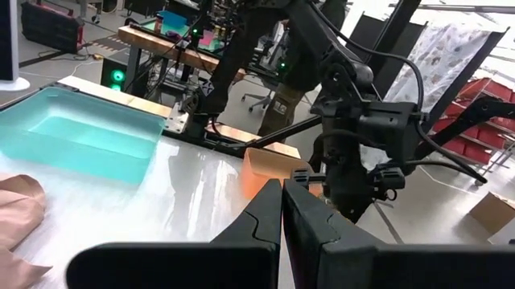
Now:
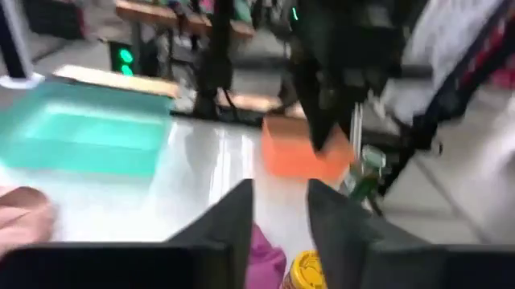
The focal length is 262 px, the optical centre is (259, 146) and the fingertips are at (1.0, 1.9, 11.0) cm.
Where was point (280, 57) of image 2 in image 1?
[264, 98]
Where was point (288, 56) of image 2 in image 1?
[270, 99]
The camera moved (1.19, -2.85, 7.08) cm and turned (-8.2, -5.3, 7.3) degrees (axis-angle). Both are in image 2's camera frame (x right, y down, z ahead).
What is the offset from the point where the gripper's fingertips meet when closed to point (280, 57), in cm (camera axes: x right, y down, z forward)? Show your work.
Same point in image 1: (264, 98)
Lens distortion: small
With the camera's turn undone = (264, 98) rotated by (8.2, 5.3, -7.3) degrees = (280, 56)
Disparity in y = 56 − 57 = -1 px, too small to triangulate
Depth by eye ≈ 24.7 cm
Right of the camera = (x − centre x) × depth / focal length = (280 − 259) × 24.7 / 262 = 2.0 cm
Down from the camera = (y − centre y) × depth / focal length = (57 − 146) × 24.7 / 262 = -8.4 cm
From the fingertips = (right, down, depth) − fingertips = (2.0, -8.4, 24.7) − (1.0, 1.9, 11.0) = (1.0, -10.3, 13.7) cm
Is that point where the fingertips would close? no
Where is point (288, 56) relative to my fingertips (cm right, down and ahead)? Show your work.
Same point in image 1: (270, 99)
Lens distortion: small
With the camera's turn undone = (270, 99) rotated by (8.2, 5.3, -7.3) degrees = (286, 56)
Disparity in x = 286 − 288 = -2 px, too small to triangulate
Depth by eye ≈ 24.7 cm
Right of the camera = (x − centre x) × depth / focal length = (288 − 259) × 24.7 / 262 = 2.7 cm
Down from the camera = (y − centre y) × depth / focal length = (56 − 146) × 24.7 / 262 = -8.5 cm
From the fingertips = (right, down, depth) − fingertips = (2.7, -8.5, 24.7) − (1.0, 1.9, 11.0) = (1.7, -10.4, 13.7) cm
Is that point where the fingertips would close? no
